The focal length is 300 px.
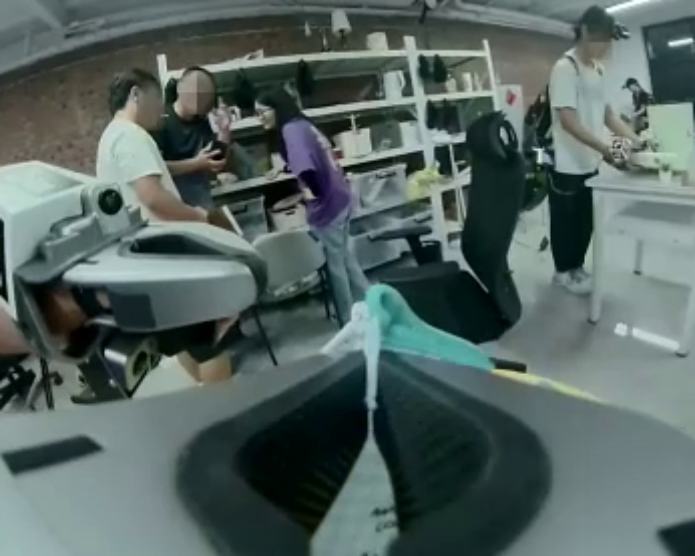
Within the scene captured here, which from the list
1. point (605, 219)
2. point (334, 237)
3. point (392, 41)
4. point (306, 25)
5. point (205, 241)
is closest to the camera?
point (205, 241)

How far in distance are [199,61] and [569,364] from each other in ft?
11.418

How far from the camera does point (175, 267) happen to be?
0.146m

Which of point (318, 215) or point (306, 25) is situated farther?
point (306, 25)

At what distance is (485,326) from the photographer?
42.23 inches

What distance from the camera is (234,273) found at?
14.8cm

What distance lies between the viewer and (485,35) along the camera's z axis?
298.5 centimetres

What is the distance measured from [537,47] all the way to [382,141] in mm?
3768

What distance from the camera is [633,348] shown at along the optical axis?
1200 millimetres

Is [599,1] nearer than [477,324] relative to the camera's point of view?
No

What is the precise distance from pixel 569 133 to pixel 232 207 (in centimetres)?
211.4

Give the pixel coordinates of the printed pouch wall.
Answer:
(354, 544)

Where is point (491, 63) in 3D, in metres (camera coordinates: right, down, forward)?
(1.537, -2.222, 2.457)

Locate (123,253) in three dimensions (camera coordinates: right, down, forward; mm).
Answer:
(-130, -8, 157)

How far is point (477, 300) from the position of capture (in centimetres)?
122.0

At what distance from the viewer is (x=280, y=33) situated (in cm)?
224.9

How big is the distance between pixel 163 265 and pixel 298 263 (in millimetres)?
1448

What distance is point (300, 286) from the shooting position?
5.697 feet
